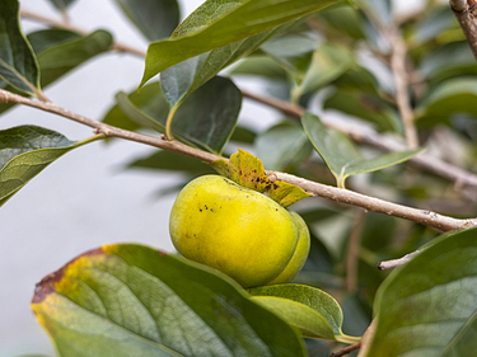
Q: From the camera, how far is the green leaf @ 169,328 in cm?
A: 20.0 centimeters
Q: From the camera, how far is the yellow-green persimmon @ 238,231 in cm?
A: 22.3 centimeters
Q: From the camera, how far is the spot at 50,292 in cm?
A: 19.9 centimeters
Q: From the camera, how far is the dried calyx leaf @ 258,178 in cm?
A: 24.5 centimeters
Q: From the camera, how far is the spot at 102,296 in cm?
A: 20.0 centimeters
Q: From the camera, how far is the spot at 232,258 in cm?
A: 22.5 centimeters
